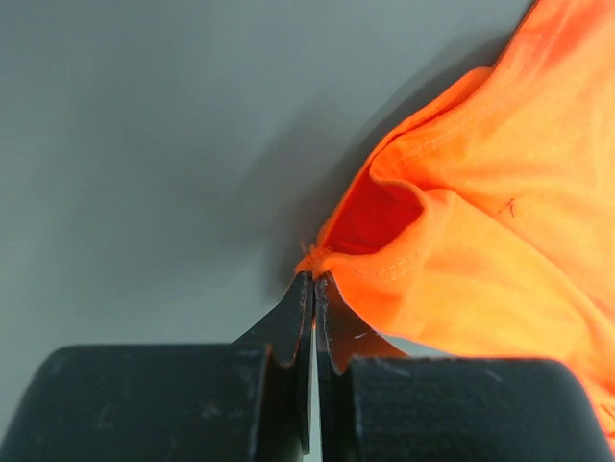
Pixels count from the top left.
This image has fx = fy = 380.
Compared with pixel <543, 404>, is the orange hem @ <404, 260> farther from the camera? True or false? true
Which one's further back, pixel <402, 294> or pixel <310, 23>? pixel <402, 294>
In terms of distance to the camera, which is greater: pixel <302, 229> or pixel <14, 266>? pixel <302, 229>
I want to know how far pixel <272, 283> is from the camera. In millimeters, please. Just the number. 176
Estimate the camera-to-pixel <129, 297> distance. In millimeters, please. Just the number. 151
